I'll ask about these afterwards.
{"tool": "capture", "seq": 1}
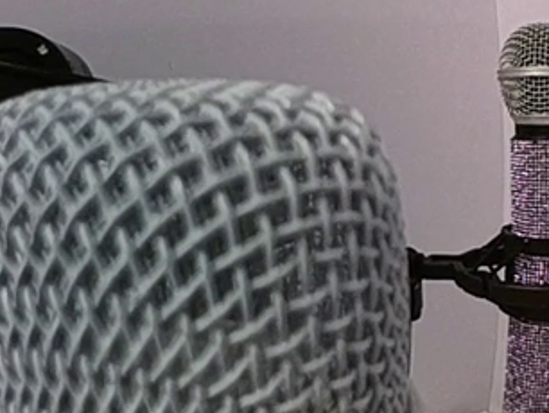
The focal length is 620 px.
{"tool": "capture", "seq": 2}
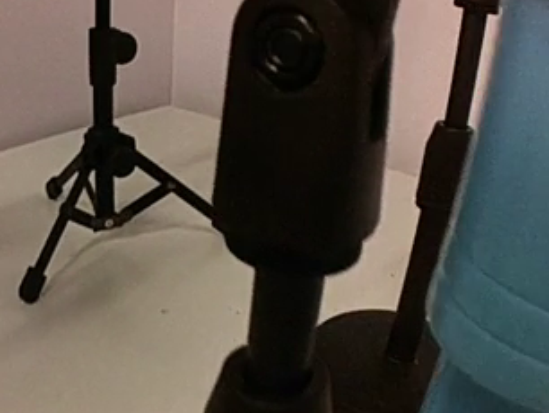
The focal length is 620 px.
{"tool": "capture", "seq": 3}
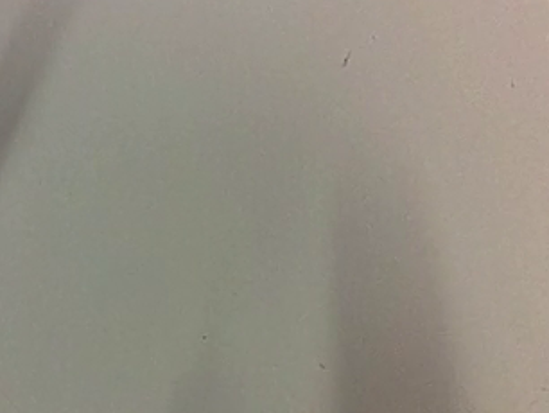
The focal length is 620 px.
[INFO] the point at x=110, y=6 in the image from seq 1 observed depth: 51 cm
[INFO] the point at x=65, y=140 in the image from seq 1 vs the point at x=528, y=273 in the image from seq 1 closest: The point at x=65, y=140 in the image from seq 1
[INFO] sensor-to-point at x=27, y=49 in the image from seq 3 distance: 38 cm
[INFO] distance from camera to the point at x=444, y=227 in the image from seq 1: 70 cm
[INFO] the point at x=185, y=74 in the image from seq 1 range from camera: 55 cm
